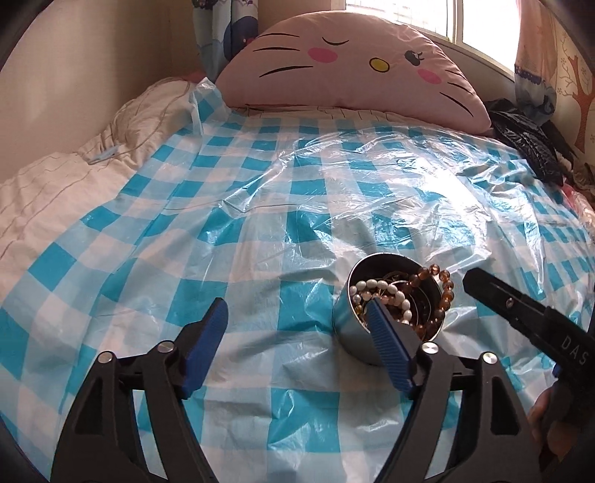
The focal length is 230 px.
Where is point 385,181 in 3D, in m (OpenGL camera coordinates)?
(0.161, 0.109, -0.382)

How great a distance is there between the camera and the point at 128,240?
8.99 inches

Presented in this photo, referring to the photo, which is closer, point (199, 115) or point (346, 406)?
point (346, 406)

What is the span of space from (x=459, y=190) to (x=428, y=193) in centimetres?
7.1

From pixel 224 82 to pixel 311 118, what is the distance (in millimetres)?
331

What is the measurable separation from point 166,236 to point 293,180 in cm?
22.8

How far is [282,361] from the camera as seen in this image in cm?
16.8

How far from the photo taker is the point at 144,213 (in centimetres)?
28.1

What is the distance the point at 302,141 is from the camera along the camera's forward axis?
0.532m

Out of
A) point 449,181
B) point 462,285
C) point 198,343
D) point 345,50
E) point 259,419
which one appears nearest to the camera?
point 198,343

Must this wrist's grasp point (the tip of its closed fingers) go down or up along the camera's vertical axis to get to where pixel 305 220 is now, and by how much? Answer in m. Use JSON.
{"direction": "up", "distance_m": 0.062}

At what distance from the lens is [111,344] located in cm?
14.0

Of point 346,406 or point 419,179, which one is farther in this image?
point 419,179

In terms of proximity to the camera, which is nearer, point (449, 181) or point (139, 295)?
point (139, 295)

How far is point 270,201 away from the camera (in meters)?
0.325

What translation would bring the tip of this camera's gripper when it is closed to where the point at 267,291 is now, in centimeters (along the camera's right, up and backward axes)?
(-2.7, -1.2, -8.6)

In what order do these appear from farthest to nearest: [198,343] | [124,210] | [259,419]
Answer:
[124,210] → [259,419] → [198,343]

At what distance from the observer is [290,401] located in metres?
0.143

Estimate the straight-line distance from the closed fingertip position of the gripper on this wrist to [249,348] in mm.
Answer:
81

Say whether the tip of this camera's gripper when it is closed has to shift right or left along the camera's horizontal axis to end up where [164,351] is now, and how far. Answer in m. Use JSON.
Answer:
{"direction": "left", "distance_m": 0.047}

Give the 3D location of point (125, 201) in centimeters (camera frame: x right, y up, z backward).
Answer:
(-27.0, 6.4, -28.7)

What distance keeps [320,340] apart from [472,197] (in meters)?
0.364

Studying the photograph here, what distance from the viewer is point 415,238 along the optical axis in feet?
0.894

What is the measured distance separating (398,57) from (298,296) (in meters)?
0.845

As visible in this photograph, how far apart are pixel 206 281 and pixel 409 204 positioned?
0.309 metres

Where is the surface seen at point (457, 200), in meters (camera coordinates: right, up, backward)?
(0.289, 0.075, -0.329)

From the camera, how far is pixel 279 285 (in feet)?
0.722
